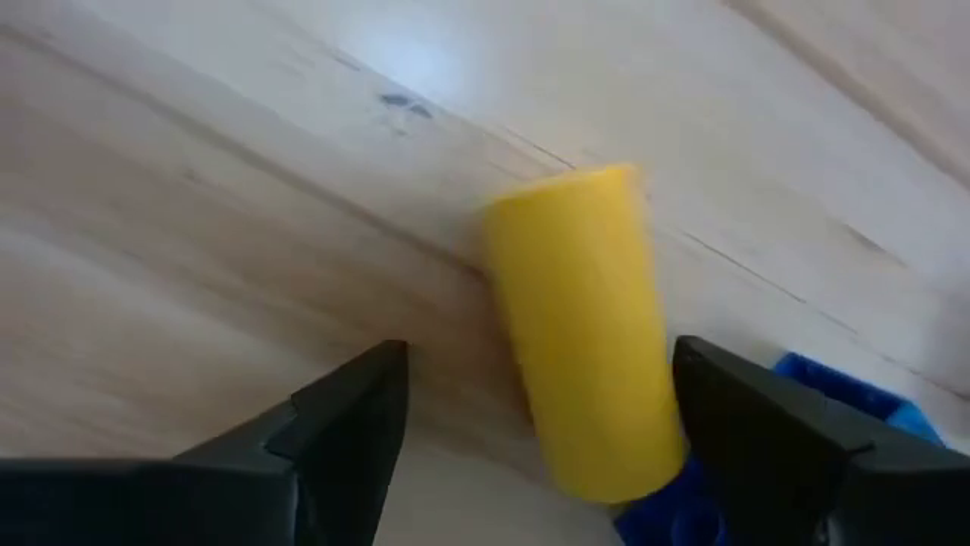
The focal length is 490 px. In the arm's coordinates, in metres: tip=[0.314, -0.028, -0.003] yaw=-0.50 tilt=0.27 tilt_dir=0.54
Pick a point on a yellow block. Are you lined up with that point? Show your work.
Yellow block: at (588, 328)
Where the gripper would land: (540, 360)
Error right in the picture ≈ 0.004 m
Error up in the picture ≈ 0.011 m
Picture right, in the arm's axes = (cos(yaw), sin(yaw)) = (cos(-0.50), sin(-0.50)) = (0.878, -0.479)
Picture up, in the arm's axes = (-sin(yaw), cos(yaw)) = (0.479, 0.878)
Move = error right × picture right + error up × picture up = 0.004 × (0.878, -0.479) + 0.011 × (0.479, 0.878) = (0.009, 0.008) m
New position = tip + move = (0.314, -0.028) + (0.009, 0.008) = (0.323, -0.020) m
Distance to move = √(0.009² + 0.008²) = 0.012 m
Lined up (within 0.02 m)? 0.012 < 0.02, so yes
